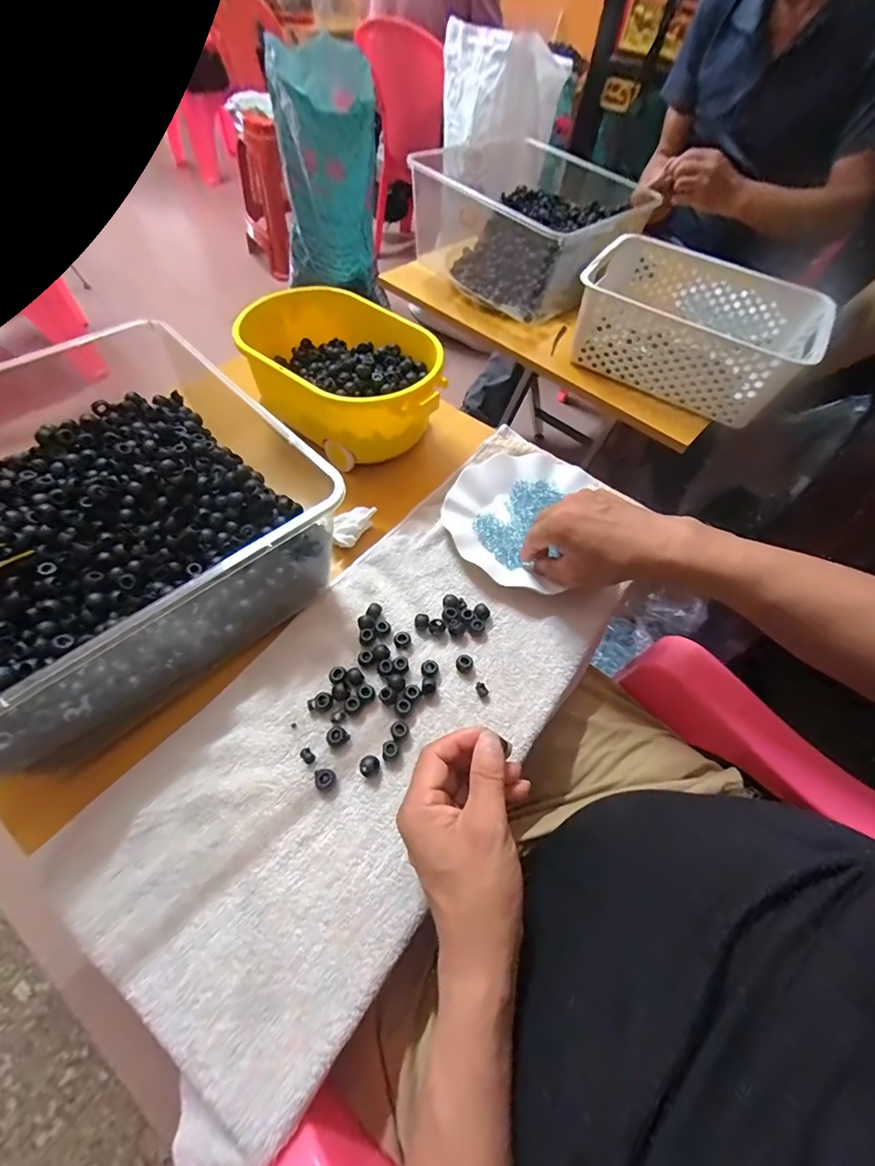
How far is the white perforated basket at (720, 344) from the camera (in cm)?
65.6
